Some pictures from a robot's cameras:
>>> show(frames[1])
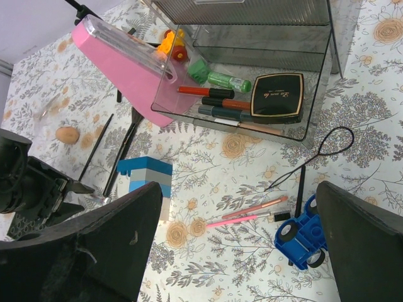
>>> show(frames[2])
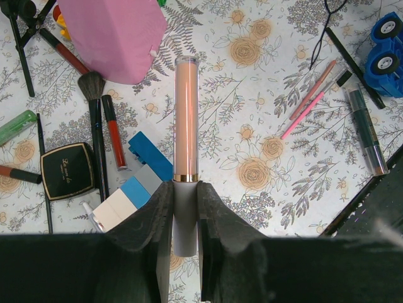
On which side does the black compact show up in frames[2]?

left

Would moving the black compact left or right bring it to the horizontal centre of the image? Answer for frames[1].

left

